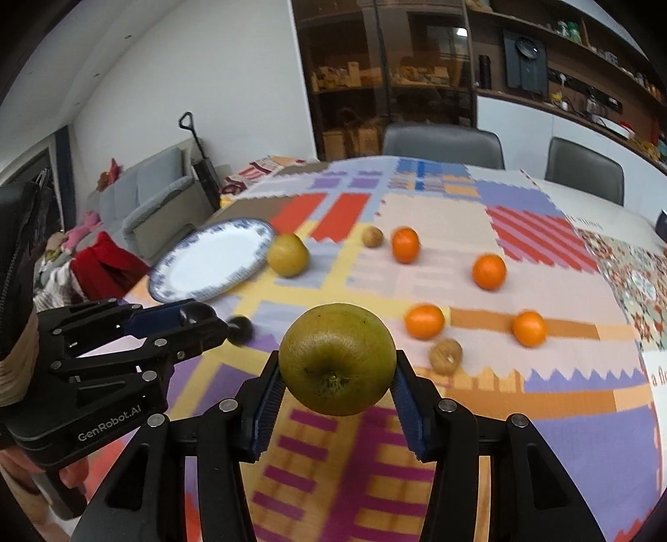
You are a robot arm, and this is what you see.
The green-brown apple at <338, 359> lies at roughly 9.2 centimeters from the camera.
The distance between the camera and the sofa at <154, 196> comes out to 143.9 centimeters.
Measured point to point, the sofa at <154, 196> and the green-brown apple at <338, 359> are 201.8 centimeters apart.
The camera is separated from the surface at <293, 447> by 15.7 centimeters.
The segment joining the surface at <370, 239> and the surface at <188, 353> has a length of 24.8 centimeters.
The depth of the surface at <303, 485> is 13.5 centimeters.
